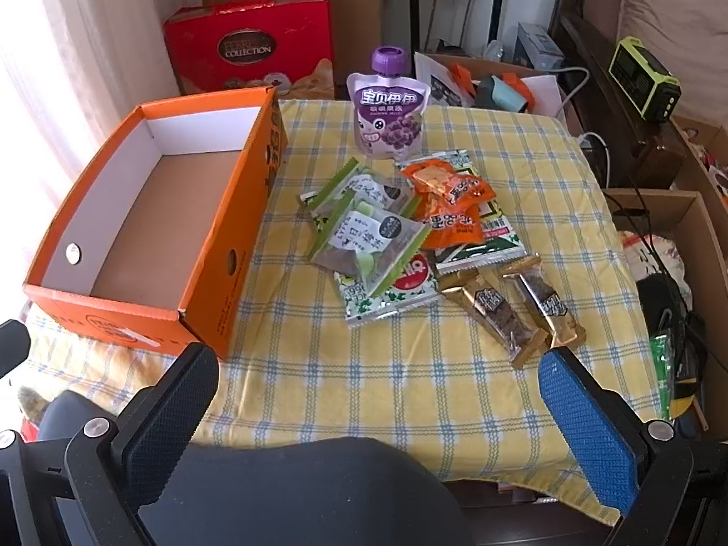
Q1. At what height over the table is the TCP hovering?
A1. 13.2 cm

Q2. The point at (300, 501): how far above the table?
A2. 3.5 cm

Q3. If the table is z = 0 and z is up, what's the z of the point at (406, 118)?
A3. 4.7 cm

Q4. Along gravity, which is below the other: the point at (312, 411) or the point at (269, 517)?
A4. the point at (312, 411)

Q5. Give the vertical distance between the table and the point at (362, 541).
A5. 4.0 cm

